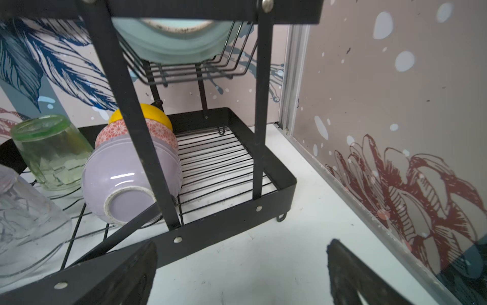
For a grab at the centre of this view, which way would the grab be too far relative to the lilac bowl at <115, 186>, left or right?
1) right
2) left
1
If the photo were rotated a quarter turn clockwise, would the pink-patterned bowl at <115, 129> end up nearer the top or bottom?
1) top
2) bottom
1
